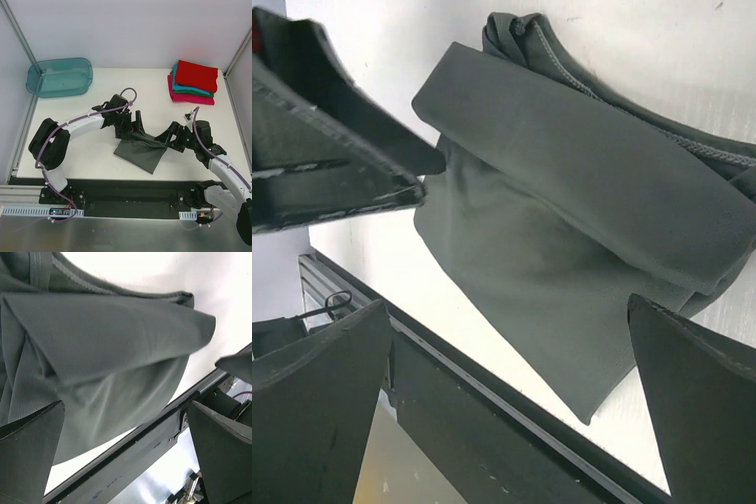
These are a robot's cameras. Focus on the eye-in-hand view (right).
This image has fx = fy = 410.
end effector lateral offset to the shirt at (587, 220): right 4.4 centimeters
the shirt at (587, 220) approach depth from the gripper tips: 7.8 centimeters
